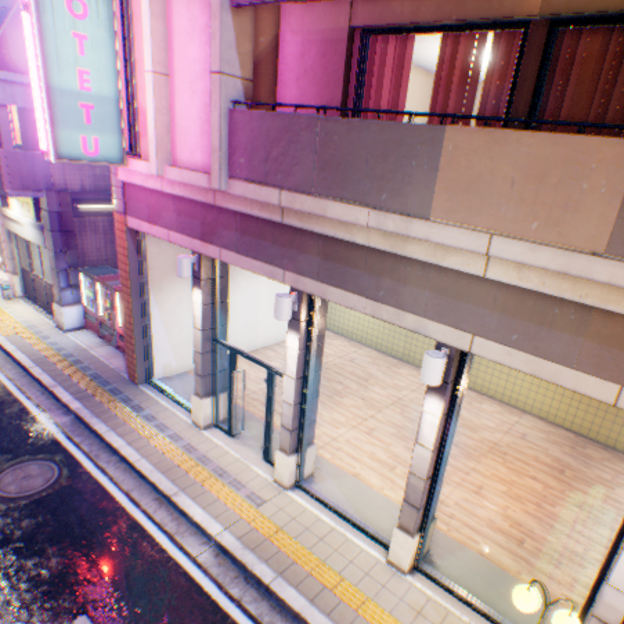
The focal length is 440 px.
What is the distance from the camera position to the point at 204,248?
9.23 metres

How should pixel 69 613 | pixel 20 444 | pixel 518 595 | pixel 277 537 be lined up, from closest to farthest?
pixel 518 595 → pixel 69 613 → pixel 277 537 → pixel 20 444

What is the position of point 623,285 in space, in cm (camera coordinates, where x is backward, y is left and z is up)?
(-413, -311, 26)

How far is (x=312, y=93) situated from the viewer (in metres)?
8.06

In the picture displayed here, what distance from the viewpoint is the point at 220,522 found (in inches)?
317

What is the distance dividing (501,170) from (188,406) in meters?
9.40

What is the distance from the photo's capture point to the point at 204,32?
7.96 metres

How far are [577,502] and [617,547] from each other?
4.80 meters

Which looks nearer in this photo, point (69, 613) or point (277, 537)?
point (69, 613)

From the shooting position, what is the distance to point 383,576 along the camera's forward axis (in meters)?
7.08

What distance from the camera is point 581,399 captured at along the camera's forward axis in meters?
11.4

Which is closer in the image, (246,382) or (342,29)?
(342,29)

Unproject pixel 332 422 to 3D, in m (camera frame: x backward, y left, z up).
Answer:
(-11.40, -0.59, -2.93)

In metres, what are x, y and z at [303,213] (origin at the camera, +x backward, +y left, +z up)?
(-7.05, 0.09, 1.49)

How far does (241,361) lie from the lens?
14365mm

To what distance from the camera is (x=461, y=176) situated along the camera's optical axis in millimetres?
5112

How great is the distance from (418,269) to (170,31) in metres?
6.41

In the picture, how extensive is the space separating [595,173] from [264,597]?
7398mm

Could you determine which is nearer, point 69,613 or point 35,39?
point 69,613

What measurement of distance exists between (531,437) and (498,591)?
5443 mm

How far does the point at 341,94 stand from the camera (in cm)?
764

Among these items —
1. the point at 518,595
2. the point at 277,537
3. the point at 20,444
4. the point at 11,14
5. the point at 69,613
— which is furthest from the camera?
the point at 11,14

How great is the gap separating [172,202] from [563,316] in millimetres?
7853
